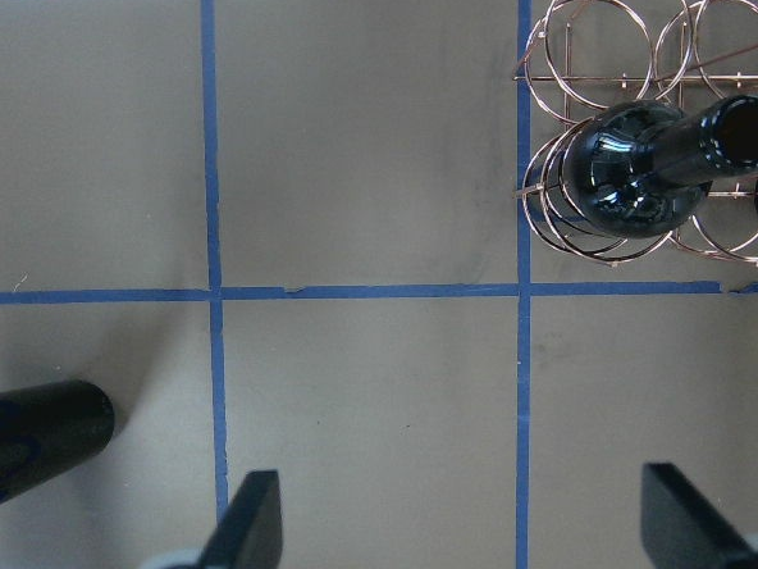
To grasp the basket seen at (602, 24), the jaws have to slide right.
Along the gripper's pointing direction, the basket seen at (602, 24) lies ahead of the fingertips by 310 mm.
